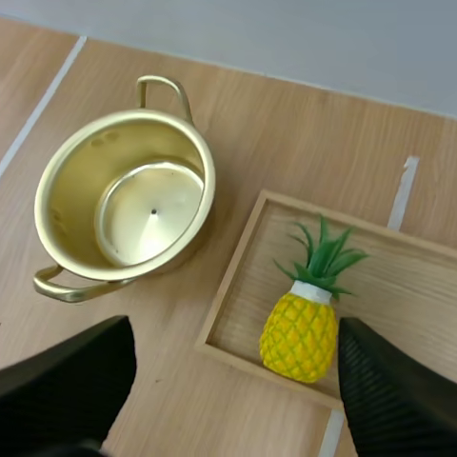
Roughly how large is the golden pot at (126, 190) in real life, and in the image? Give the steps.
Real size ≈ 16.4 cm
Opposite edges: (36, 223), (207, 149)
Size in pixels = √((207 - 36)² + (223 - 149)²) = 186 px
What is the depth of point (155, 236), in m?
0.376
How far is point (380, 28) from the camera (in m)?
0.317
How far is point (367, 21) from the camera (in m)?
0.316
